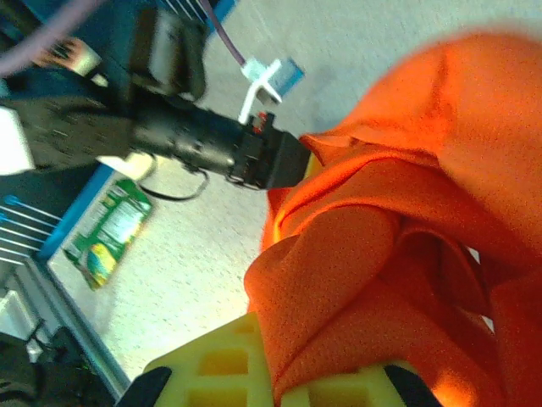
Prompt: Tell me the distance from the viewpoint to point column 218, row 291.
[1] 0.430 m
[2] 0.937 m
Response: [1]

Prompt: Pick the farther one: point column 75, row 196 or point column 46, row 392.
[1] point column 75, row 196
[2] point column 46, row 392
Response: [1]

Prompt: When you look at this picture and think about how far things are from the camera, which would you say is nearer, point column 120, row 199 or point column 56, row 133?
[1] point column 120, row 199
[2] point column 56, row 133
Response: [2]

